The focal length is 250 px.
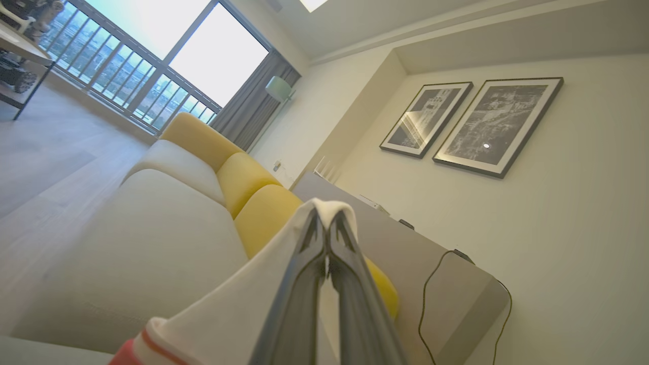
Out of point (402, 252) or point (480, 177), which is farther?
point (480, 177)

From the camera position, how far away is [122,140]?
258.3 centimetres

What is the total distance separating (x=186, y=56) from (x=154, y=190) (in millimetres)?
3042

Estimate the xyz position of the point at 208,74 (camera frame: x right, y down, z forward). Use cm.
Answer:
(-161.9, -165.9, 341.0)

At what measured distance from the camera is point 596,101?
1.081 meters

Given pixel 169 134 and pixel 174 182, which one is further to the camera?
pixel 169 134

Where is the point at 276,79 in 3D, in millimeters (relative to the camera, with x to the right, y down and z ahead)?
(-617, -1446, 3131)

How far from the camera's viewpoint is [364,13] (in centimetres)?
237.7

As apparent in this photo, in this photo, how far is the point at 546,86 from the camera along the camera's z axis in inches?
50.69

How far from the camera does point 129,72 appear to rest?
2.992 metres

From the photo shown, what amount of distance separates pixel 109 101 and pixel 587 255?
4407 millimetres

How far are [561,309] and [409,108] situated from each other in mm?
1596

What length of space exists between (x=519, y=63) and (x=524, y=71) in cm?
10.1

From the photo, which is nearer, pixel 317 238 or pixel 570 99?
pixel 317 238

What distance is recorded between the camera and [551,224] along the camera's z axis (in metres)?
0.955

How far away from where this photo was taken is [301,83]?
3.616 meters

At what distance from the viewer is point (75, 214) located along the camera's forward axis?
1133mm

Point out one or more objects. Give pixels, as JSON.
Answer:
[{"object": "garment", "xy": [238, 308]}]
